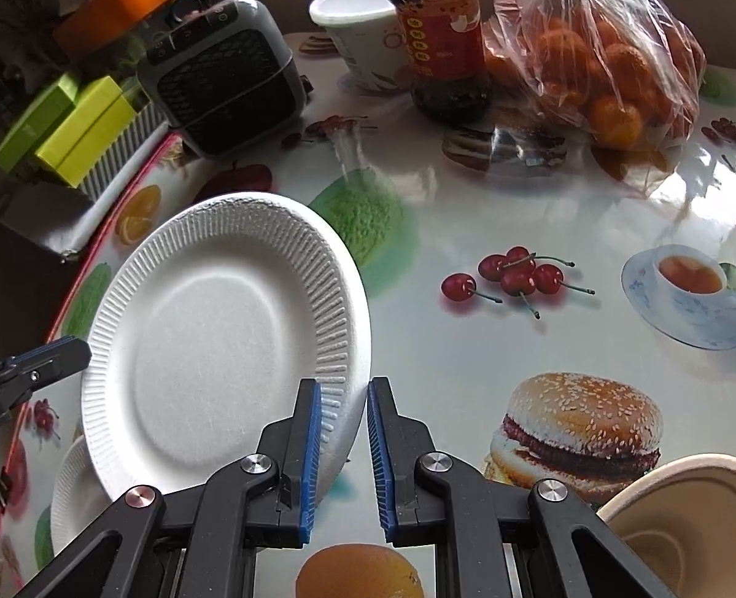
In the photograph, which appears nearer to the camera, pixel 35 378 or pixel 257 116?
pixel 35 378

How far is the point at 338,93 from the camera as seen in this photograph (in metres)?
0.325

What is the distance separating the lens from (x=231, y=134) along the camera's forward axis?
29.0cm

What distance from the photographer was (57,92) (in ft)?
1.013

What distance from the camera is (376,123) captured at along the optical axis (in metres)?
0.289

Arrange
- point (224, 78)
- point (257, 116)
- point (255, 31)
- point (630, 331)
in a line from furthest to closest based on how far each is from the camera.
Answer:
point (257, 116)
point (224, 78)
point (255, 31)
point (630, 331)

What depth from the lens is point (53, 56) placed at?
460 millimetres

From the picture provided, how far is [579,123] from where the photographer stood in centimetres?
21.4

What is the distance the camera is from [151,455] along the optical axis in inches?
5.94

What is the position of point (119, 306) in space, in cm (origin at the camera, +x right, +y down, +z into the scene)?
(-14.1, 0.5, 18.1)

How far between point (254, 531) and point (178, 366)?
0.408ft

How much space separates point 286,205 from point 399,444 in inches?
4.64

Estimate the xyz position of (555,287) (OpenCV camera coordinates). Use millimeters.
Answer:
(104, -6, 192)

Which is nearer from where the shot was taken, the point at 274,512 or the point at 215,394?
the point at 274,512

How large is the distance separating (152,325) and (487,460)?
0.186 meters

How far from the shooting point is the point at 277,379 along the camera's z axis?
0.149 meters

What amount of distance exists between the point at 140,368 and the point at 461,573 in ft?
0.609

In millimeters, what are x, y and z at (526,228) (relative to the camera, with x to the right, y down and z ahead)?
(97, -42, 213)

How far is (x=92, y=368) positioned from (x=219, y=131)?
21.7cm

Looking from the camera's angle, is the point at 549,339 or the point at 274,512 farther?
the point at 549,339

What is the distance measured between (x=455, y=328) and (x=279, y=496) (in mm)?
144

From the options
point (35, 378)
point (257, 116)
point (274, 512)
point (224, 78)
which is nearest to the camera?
point (274, 512)

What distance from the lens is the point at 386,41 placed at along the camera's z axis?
0.253 metres
